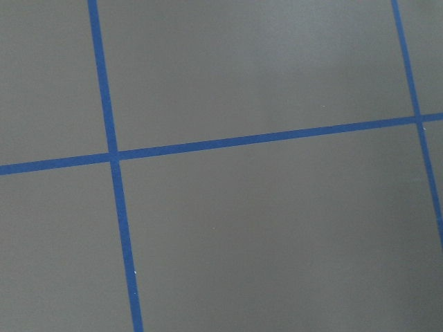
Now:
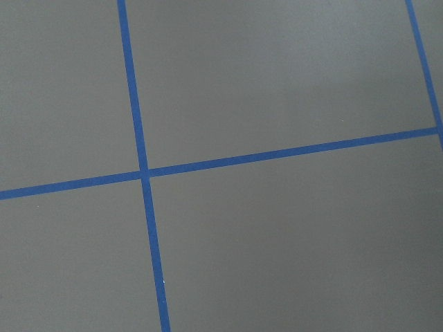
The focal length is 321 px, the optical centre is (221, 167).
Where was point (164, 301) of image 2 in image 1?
[134, 293]
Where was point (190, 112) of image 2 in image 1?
[164, 91]
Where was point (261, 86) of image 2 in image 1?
[241, 67]
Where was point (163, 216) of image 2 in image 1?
[134, 202]
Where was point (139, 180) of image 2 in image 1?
[108, 163]
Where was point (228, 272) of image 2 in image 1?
[202, 261]
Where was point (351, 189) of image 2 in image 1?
[330, 176]
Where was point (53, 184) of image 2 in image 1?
[10, 165]
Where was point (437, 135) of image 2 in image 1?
[415, 124]
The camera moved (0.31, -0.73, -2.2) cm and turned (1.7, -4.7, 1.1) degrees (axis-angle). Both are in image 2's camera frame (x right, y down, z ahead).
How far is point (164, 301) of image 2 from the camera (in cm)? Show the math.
Match in image 1: (134, 293)
Lens distortion: small
Without the rotation = (134, 293) rotated by (-1.7, 4.7, -1.1) degrees = (163, 303)
Parallax in y = 303 - 301 = 2 px, too small to triangulate
Depth by eye ≈ 37.9 cm
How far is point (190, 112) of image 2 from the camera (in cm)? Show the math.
Match in image 1: (164, 91)
Lens distortion: small
Without the rotation = (164, 91) rotated by (-1.7, 4.7, -1.1) degrees = (190, 103)
Parallax in y = 103 - 112 = -9 px, too small to triangulate
Depth by eye ≈ 41.1 cm
